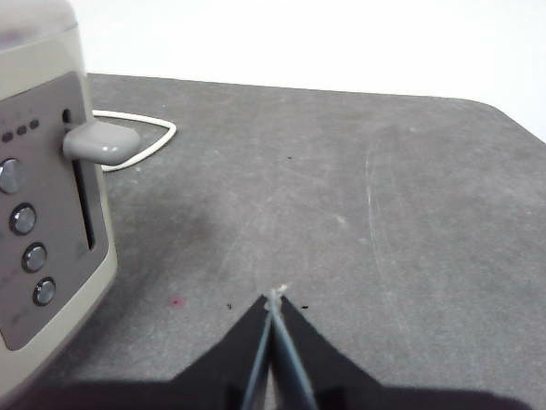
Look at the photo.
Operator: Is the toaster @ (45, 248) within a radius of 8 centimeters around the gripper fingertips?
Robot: no
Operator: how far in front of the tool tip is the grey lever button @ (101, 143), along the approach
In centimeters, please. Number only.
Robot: 7.4
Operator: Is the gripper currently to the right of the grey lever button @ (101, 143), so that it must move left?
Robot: yes
